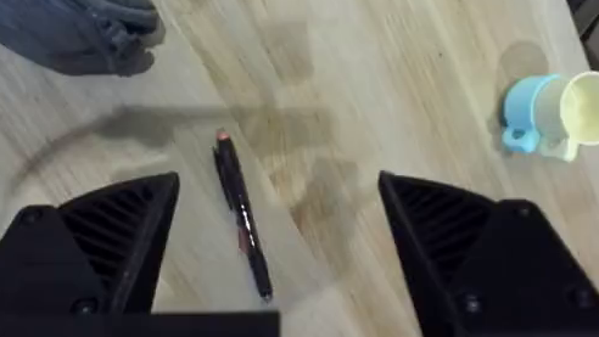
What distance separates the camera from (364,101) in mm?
358

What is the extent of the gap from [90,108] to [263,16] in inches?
5.43

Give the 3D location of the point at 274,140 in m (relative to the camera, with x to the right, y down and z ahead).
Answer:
(-0.019, -0.021, 0.339)

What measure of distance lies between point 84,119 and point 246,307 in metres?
0.186

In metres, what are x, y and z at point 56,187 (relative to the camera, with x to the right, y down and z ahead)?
(-0.164, 0.013, 0.293)

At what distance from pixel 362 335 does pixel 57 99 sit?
1.003 feet

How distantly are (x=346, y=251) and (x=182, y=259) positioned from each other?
13.4 centimetres

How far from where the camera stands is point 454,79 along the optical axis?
383mm

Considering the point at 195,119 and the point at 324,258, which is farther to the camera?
the point at 324,258

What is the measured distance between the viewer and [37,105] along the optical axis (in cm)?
28.0

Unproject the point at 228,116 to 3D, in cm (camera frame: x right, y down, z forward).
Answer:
(-5.2, -3.9, 32.4)

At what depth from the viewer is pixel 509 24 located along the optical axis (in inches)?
15.49

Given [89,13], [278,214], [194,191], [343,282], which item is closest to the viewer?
[89,13]

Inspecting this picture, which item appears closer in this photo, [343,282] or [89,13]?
[89,13]

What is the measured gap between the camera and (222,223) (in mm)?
335

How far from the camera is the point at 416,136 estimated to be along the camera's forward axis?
1.246 feet

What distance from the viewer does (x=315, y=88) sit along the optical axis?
1.125 feet

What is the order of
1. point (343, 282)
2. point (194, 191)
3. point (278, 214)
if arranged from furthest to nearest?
point (343, 282), point (278, 214), point (194, 191)

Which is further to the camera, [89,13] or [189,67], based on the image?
[189,67]

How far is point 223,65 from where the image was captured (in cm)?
31.6

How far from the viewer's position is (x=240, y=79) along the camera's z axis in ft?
1.057

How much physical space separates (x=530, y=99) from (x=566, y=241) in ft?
0.573

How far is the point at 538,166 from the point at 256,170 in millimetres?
271
